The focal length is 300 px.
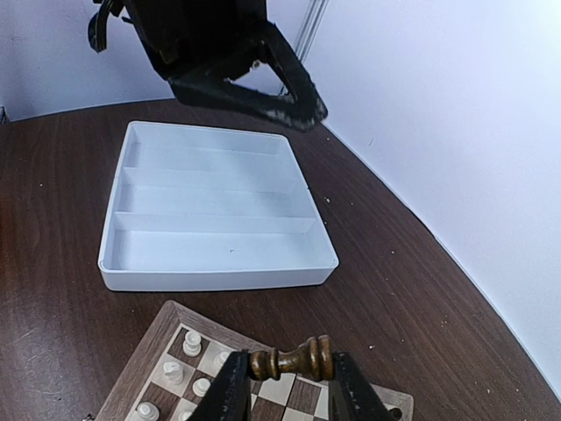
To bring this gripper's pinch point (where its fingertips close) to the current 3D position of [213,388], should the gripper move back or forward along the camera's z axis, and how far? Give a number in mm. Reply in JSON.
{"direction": "back", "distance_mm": 24}

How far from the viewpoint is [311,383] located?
0.822 ft

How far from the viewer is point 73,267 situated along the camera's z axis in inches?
10.64

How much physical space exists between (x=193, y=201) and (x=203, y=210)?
2.1cm

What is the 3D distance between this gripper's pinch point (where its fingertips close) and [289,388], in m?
0.19

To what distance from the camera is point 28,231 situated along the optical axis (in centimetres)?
27.2

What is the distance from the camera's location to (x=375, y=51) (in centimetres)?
57.5

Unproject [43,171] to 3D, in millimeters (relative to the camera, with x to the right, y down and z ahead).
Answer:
(-357, -54, 337)

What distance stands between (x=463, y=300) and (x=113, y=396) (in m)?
0.51

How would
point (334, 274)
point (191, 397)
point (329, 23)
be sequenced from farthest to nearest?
point (329, 23)
point (334, 274)
point (191, 397)

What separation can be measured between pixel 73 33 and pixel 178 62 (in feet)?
1.54

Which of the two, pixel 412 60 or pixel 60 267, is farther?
pixel 412 60

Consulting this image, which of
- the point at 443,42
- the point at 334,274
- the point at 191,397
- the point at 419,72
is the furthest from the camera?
the point at 419,72

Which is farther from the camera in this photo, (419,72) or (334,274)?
(419,72)

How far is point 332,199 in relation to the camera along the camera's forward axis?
0.50 m

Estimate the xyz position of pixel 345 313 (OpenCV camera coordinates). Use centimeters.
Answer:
(7.6, 13.1, 35.1)

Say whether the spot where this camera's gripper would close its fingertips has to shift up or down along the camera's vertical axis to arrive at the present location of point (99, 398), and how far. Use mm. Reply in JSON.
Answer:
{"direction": "down", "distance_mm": 117}

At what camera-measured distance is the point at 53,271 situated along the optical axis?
25.6 centimetres

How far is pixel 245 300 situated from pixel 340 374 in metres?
0.26

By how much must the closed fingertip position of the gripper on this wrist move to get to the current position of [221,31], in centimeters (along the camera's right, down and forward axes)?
(-3.6, -15.1, 4.9)

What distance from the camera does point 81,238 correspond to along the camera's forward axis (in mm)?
298

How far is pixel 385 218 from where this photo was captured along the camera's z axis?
51.7 cm

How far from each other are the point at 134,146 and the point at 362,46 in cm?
52.5

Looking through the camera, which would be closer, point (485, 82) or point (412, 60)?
point (485, 82)

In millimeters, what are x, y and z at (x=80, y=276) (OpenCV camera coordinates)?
(-224, 75, 267)

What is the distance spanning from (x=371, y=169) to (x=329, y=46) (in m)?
0.33

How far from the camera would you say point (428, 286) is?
1.411ft
